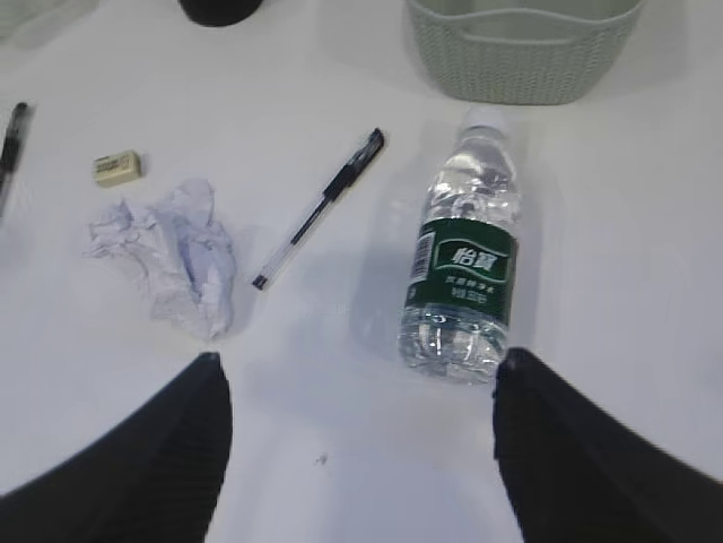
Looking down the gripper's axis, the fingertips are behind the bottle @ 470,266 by 0.17 m.
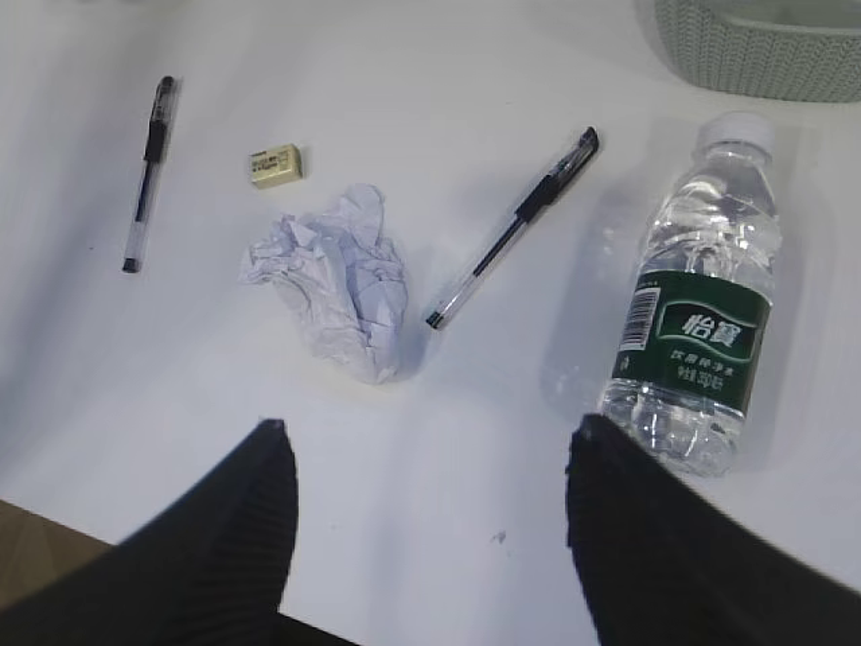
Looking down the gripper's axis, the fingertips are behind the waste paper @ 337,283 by 0.22 m.
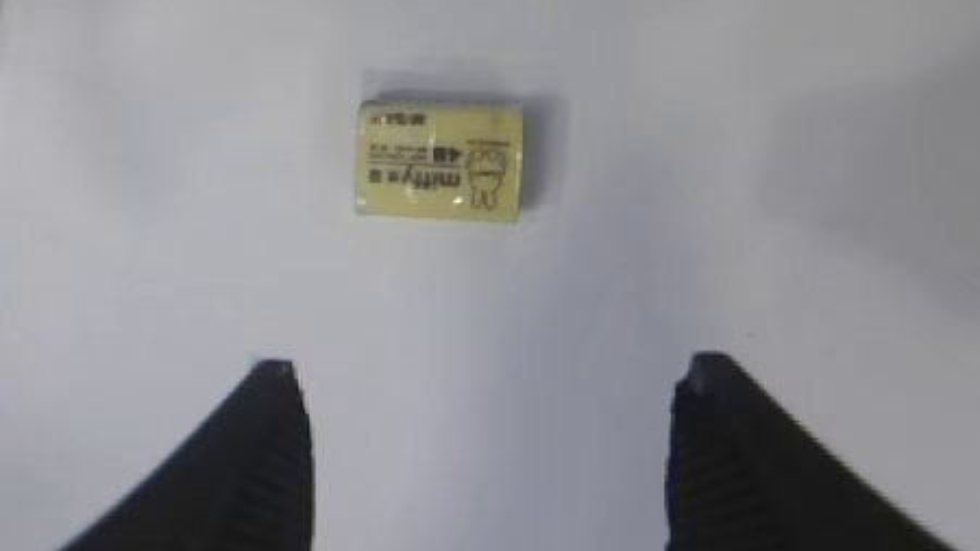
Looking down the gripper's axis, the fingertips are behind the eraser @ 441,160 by 0.09 m.
